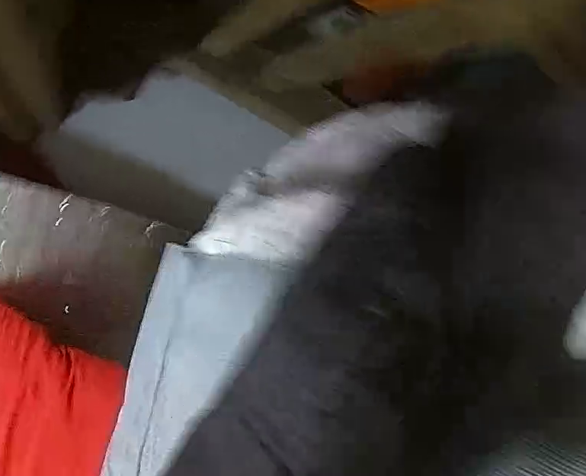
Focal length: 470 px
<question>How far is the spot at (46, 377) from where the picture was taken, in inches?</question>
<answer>The spot at (46, 377) sits about 20.2 inches away.</answer>
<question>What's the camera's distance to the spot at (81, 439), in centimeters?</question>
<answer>48.3 centimeters or so.</answer>
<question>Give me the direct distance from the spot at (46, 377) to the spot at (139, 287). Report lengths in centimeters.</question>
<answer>23.6 centimeters or so.</answer>
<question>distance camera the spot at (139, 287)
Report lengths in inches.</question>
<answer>Depth: 28.5 inches.</answer>
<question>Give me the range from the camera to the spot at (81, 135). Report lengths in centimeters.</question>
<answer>Estimated at 66.7 centimeters.</answer>
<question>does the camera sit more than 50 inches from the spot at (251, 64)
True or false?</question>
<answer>false</answer>
